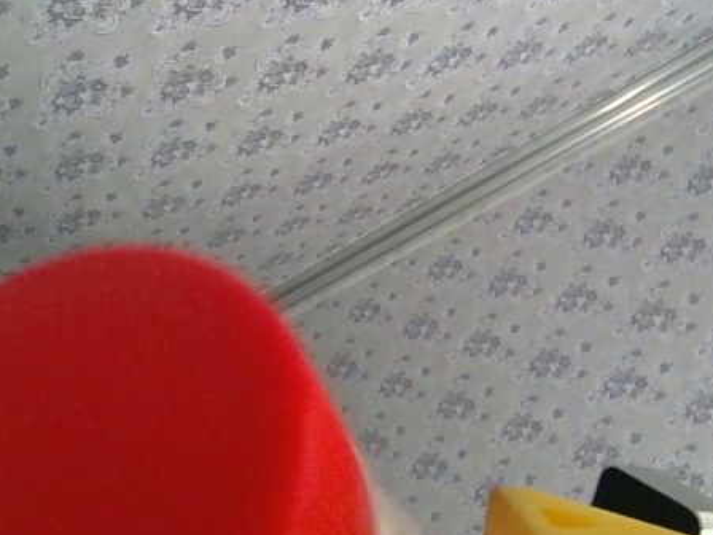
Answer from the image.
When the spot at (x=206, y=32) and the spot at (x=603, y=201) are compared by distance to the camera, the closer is the spot at (x=206, y=32).
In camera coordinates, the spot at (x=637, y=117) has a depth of 806 millimeters.
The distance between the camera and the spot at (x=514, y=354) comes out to 803 millimeters.
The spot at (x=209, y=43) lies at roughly 497 millimeters from the camera.
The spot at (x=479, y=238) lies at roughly 857 millimeters from the camera.
